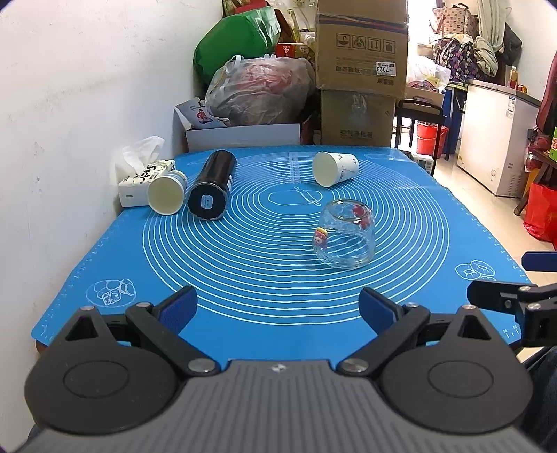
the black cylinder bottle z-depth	39 centimetres
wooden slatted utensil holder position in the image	not in view
